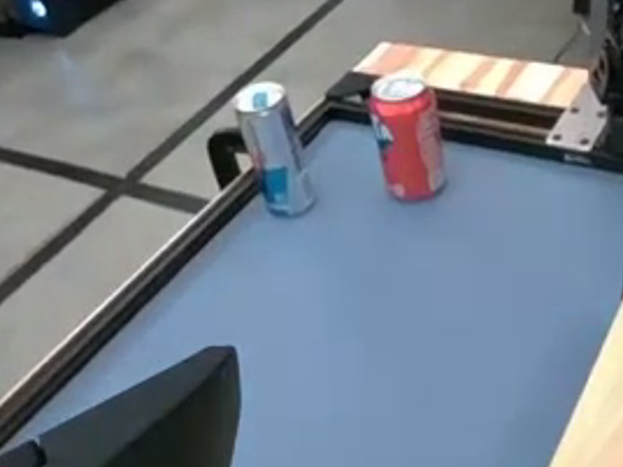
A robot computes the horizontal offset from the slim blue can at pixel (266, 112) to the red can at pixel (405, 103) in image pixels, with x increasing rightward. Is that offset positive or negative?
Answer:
positive
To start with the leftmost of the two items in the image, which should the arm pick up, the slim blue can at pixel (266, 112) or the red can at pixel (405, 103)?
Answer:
the slim blue can
